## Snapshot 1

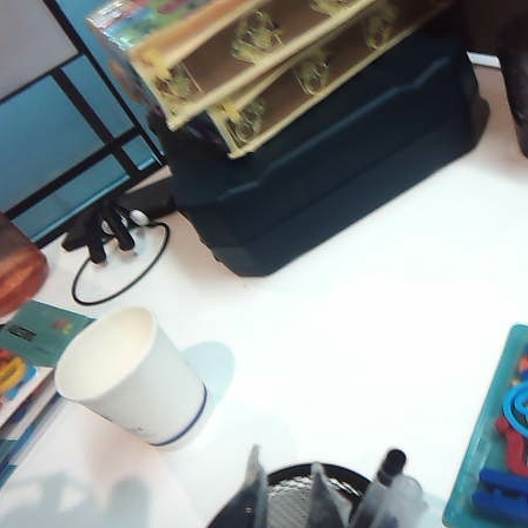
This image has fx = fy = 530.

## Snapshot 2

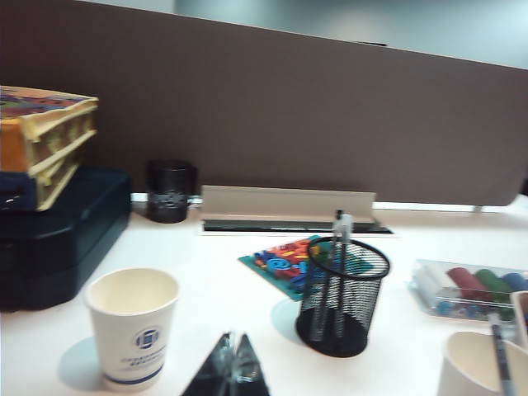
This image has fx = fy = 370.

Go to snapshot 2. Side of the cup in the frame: left.
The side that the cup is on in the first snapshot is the left.
